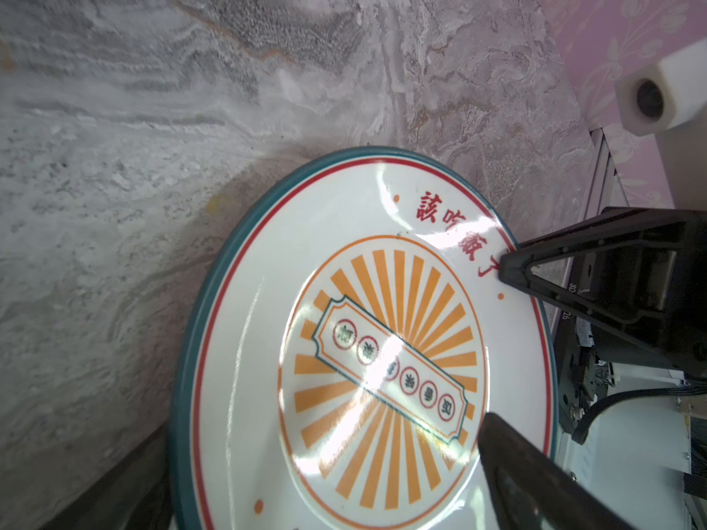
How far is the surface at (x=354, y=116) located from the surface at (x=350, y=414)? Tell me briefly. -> 14.1 cm
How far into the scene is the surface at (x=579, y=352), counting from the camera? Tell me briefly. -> Looks like 29.8 cm.
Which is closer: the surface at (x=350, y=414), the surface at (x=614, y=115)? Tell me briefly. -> The surface at (x=350, y=414), I think.
